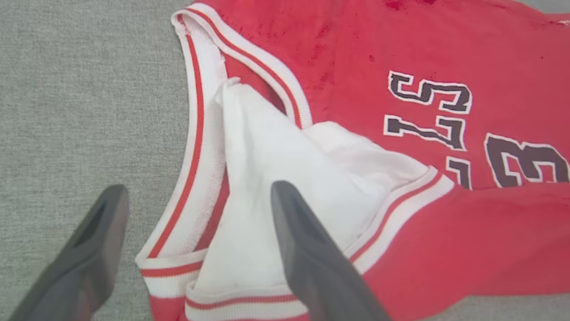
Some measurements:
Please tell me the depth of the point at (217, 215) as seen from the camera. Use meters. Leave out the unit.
0.176
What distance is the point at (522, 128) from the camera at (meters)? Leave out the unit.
0.299
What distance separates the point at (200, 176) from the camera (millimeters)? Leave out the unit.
181
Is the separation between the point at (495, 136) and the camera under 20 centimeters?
no
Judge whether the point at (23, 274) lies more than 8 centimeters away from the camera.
yes
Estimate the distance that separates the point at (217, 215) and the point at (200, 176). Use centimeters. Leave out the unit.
2.2
